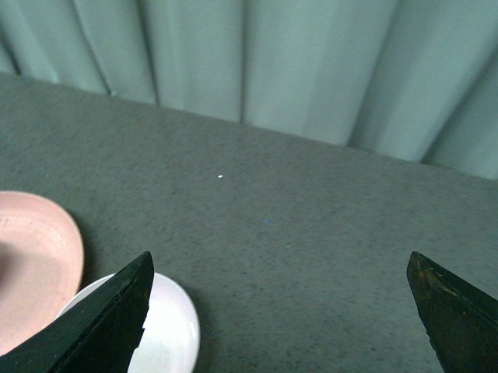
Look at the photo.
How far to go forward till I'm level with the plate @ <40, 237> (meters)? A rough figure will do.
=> 0.20 meters forward.
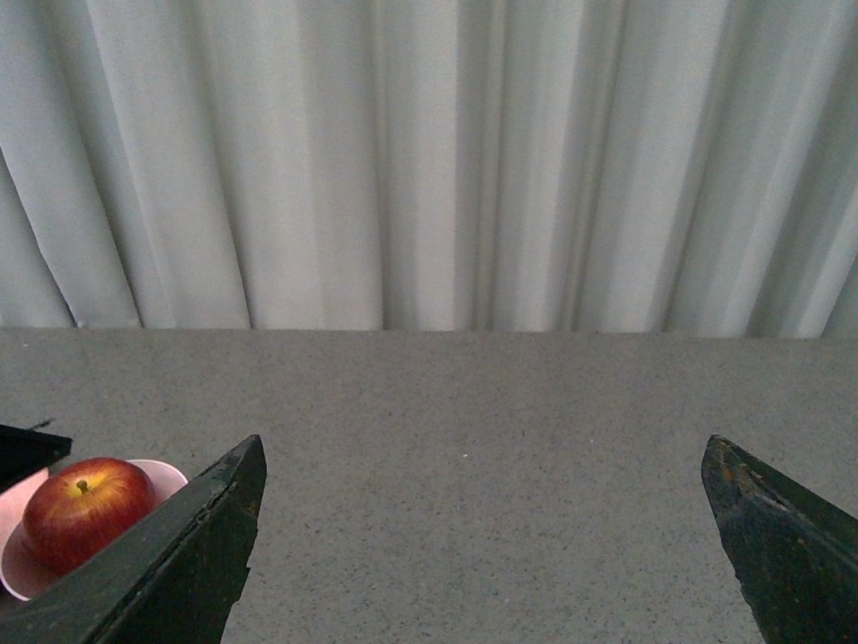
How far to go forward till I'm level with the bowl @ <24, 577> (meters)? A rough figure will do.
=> 0.15 meters forward.
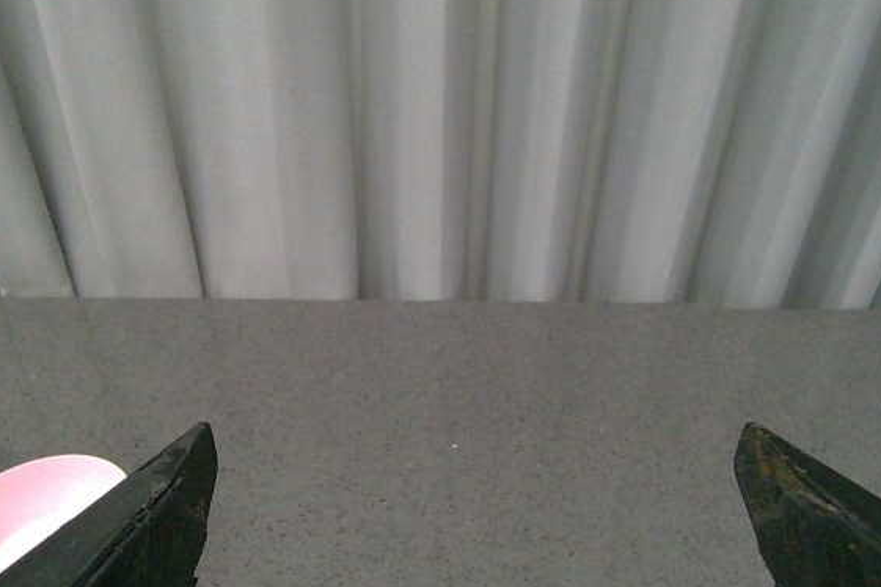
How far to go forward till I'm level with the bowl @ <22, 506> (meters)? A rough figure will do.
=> 0.22 meters forward.
